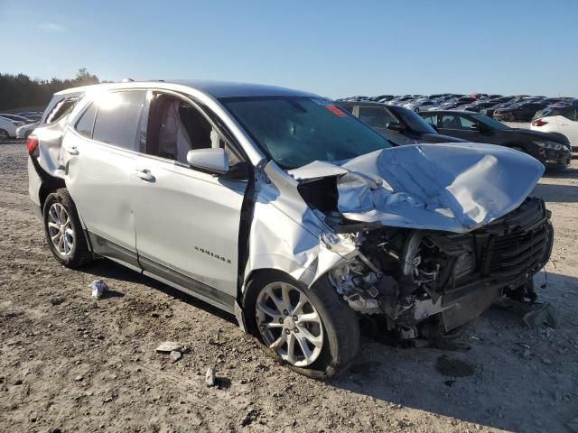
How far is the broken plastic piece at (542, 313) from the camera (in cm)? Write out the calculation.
Edges: (522, 318), (558, 318)
Real size ≈ 28.7 cm
Apparent size = 558 − 522 = 36 px
Focal length ≈ 480 px
Distance = focal length × real size ÷ apparent size = 480 × 28.7 ÷ 36 = 382.7 cm
